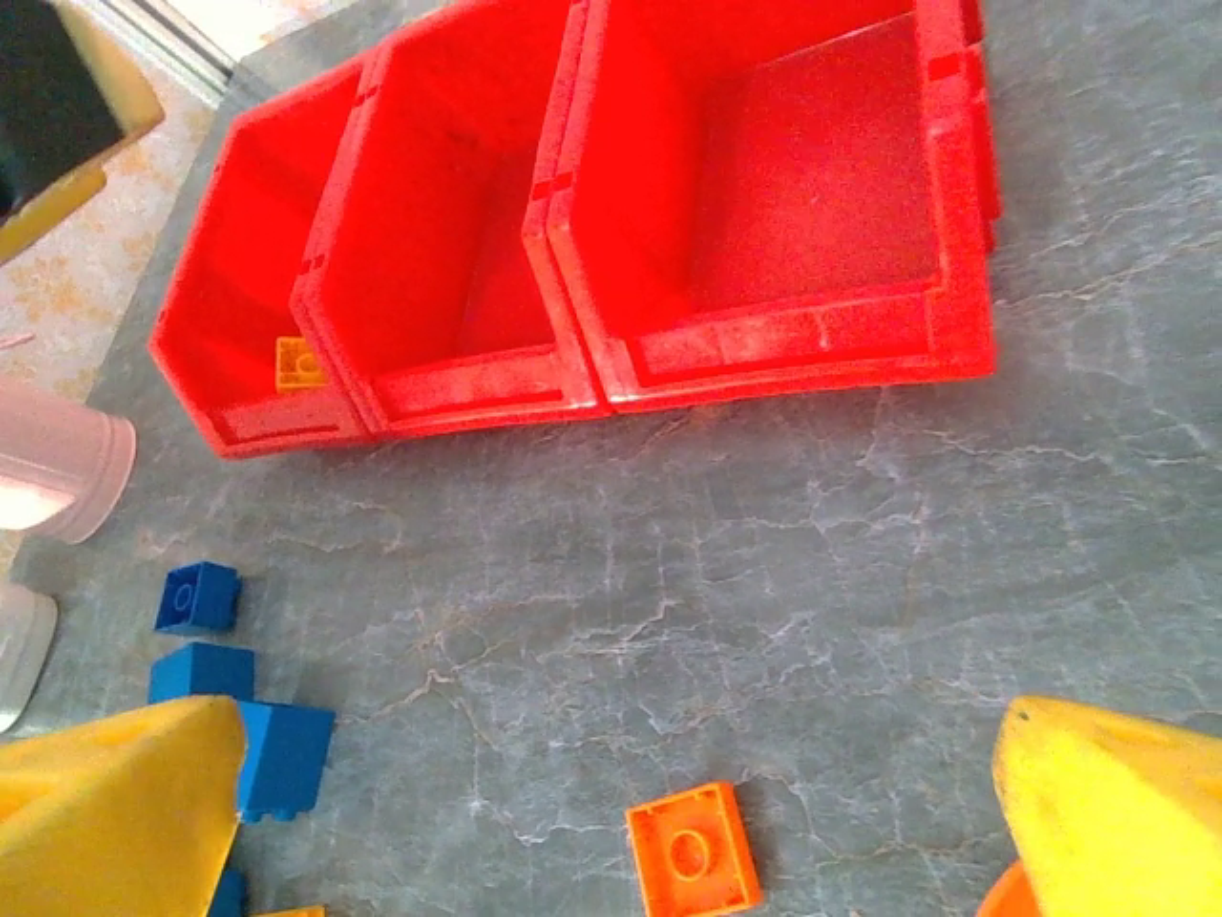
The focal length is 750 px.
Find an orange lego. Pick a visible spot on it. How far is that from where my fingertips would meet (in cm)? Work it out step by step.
Where the fingertips would meet: pixel (621, 733), depth ~ 9.3 cm
Orange lego: pixel (692, 854), depth ~ 21.2 cm
Ahead = object depth - fingertip depth = 21.2 - 9.3 = 11.9 cm
Right of the fingertips ~ 2.1 cm
Down from the fingertips ~ 8.0 cm
Distance = sqrt(ahead**2 + right**2 + down**2) = sqrt(11.9**2 + 2.1**2 + 8.0**2) = 14.5 cm
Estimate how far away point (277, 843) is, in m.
0.308
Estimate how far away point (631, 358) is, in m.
0.242
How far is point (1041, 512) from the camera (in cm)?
20.5
